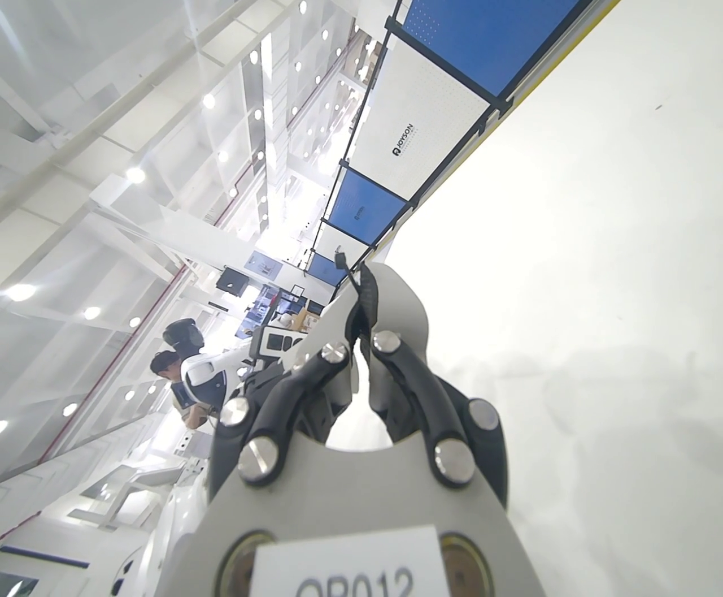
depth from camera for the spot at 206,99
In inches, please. 209.6 inches
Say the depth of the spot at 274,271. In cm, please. 533.1 centimeters
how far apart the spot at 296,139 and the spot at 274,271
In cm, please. 428.4 centimeters
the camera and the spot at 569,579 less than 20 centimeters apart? Yes
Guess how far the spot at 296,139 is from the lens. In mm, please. 7189 millimeters
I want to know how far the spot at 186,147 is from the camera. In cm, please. 551.6 centimeters
